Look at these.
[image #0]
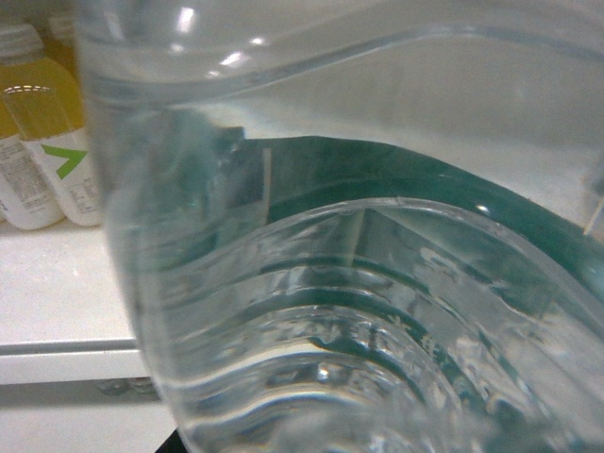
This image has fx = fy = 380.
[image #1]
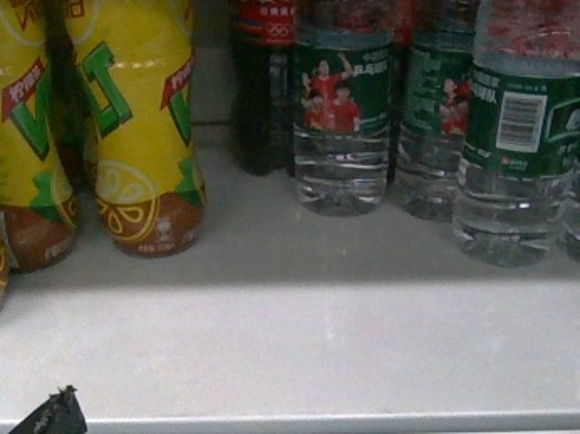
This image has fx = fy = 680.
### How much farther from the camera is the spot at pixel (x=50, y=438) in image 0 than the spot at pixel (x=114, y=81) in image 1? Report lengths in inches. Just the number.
6.7

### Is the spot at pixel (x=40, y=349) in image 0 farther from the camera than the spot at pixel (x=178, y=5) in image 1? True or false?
false

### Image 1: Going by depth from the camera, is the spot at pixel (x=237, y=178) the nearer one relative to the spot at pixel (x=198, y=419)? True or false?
false

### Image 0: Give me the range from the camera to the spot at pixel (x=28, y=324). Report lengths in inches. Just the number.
12.4

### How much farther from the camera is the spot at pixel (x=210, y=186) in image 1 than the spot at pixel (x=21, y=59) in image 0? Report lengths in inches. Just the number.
9.2

